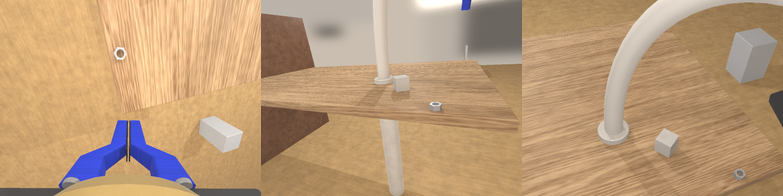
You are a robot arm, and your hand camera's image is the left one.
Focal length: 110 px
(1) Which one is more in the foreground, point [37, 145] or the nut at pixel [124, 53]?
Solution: The nut at pixel [124, 53], I think.
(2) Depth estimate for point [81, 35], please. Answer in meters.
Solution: I'd estimate 0.774 m.
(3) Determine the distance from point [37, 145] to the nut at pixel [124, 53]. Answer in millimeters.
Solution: ~1240 mm
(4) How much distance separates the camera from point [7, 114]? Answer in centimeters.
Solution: Point [7, 114] sits about 85.4 cm away.
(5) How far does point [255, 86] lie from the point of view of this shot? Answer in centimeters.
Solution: Close to 130.6 cm.
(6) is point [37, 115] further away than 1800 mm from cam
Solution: no
